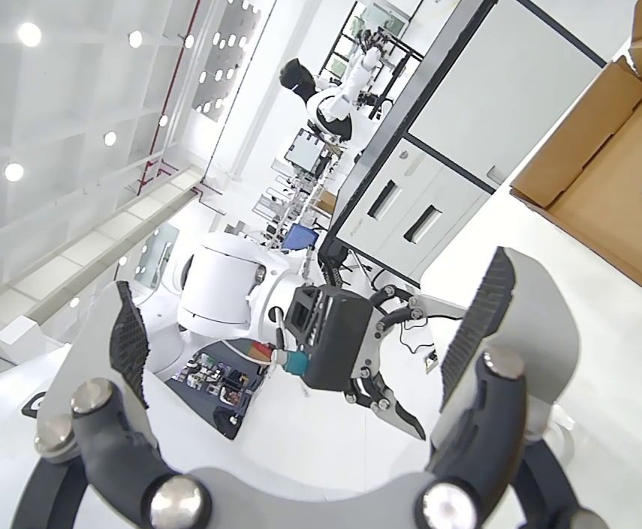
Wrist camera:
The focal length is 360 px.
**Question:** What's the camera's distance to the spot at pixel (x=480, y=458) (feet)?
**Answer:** Its depth is about 0.2 feet.

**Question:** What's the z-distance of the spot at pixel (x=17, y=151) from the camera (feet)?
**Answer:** 13.0 feet, roughly.

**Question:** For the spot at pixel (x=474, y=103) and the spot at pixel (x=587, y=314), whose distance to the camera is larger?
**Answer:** The spot at pixel (x=474, y=103) is further away.

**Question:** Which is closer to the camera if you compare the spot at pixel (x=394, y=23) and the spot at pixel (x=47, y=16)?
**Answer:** It's the spot at pixel (x=47, y=16).

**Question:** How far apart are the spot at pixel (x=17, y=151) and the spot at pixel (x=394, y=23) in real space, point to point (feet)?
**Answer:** Best guess: 17.2 feet.

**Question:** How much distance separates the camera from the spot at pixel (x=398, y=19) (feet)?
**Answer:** That's 17.1 feet.

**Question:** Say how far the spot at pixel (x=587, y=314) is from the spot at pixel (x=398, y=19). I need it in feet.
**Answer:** Looks like 20.1 feet.

